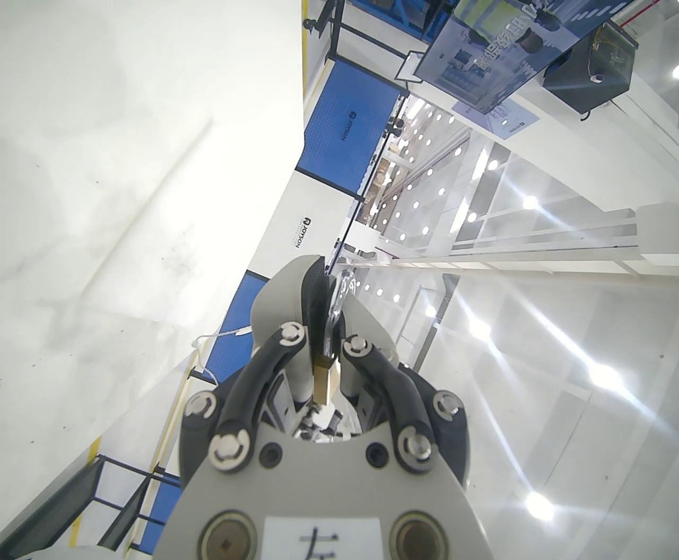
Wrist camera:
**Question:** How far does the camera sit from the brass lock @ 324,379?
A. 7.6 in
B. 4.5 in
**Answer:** B

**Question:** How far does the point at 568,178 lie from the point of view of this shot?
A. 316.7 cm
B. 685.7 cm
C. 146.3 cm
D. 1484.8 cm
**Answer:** A

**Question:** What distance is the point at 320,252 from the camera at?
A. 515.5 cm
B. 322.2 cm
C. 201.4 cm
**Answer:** B

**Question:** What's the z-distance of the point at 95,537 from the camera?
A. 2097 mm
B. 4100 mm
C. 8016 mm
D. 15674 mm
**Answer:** A

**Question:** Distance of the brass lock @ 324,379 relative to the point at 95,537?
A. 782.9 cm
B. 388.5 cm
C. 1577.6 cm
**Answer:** B

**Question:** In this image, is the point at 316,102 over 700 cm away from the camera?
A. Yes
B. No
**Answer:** B

